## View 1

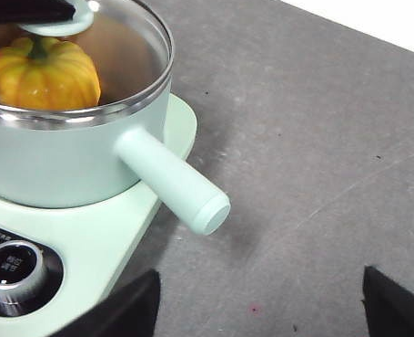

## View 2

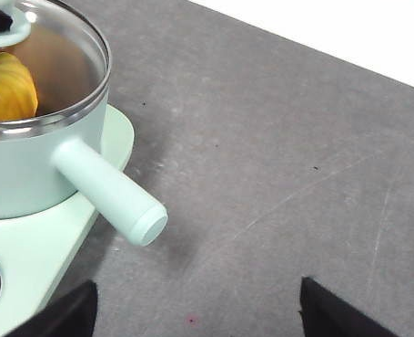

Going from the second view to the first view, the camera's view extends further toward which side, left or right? left
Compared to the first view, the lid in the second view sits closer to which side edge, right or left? left
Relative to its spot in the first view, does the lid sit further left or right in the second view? left
